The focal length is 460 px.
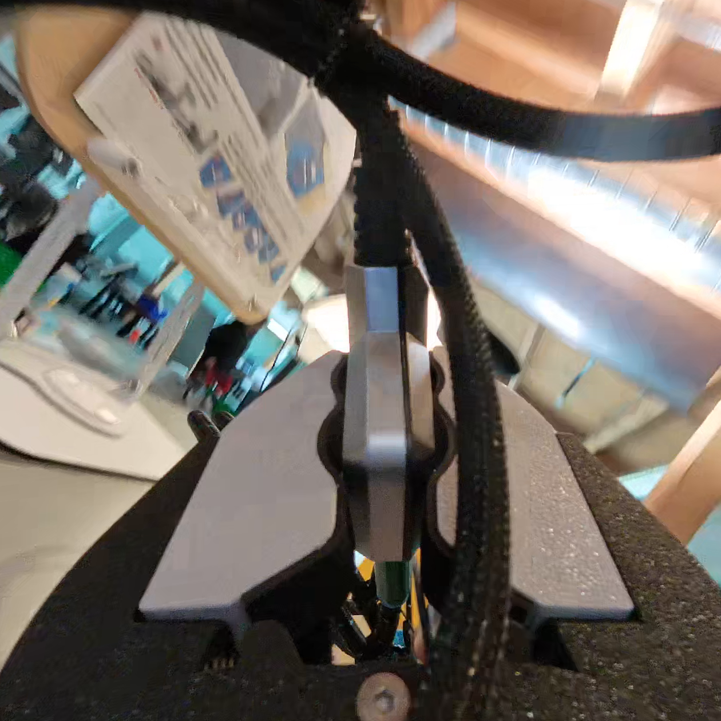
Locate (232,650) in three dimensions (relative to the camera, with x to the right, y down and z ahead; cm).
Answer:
(-1.7, 4.1, 6.3)

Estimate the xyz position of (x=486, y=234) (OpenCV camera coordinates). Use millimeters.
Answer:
(730, -694, 2604)

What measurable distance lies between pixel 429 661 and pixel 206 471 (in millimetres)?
52

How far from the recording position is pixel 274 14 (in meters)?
0.080

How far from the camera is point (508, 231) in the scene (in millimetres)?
2573

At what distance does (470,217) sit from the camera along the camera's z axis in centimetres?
265.7

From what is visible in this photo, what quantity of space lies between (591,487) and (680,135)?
58mm

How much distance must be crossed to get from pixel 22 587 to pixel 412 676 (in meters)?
0.194

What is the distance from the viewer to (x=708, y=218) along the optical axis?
1.689m

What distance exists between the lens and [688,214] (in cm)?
171.6

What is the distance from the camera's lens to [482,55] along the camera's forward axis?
8.872ft

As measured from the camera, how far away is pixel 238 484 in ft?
0.270

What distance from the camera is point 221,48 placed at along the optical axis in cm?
35.8

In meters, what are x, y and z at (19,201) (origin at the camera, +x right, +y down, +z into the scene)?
(-2.240, -1.034, 3.296)

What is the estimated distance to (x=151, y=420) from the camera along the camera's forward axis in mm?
478
